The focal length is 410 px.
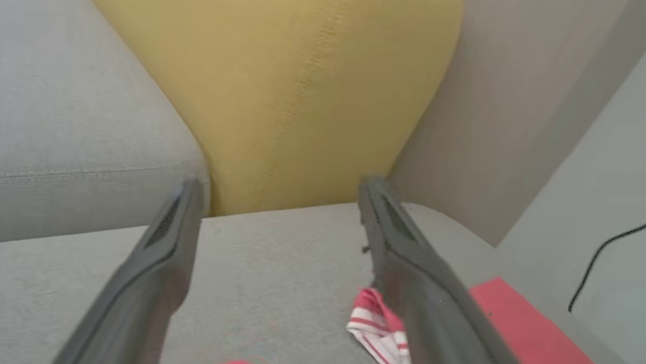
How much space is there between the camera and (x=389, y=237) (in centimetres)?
8.6

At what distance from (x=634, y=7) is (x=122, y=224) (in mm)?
700

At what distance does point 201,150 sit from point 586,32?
0.55m

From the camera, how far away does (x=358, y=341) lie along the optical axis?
0.32 m

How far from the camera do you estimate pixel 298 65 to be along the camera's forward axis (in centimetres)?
48.7

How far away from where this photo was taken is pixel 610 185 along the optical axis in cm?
76.9

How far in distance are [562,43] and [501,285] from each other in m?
0.35

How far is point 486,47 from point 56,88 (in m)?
0.62

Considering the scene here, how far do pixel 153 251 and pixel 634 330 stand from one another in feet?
3.05

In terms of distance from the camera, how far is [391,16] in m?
0.49

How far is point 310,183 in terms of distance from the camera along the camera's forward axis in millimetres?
605

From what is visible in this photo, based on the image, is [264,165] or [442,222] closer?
[264,165]

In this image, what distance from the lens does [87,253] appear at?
0.989 ft

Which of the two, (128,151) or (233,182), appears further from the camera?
(233,182)

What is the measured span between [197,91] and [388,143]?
1.040 ft

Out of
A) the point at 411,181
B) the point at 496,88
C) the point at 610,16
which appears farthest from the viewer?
the point at 411,181

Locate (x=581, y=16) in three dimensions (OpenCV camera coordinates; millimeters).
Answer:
(343, -221, 553)

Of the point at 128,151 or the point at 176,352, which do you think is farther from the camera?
the point at 128,151

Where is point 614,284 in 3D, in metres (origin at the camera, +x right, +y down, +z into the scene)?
(0.520, 0.182, 0.779)

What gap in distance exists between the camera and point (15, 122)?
394 millimetres

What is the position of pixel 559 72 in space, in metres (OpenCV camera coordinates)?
(0.325, -0.152, 0.578)

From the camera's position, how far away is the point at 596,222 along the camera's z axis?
2.598 ft

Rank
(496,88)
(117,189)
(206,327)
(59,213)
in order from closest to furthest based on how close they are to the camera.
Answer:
(206,327) < (59,213) < (117,189) < (496,88)
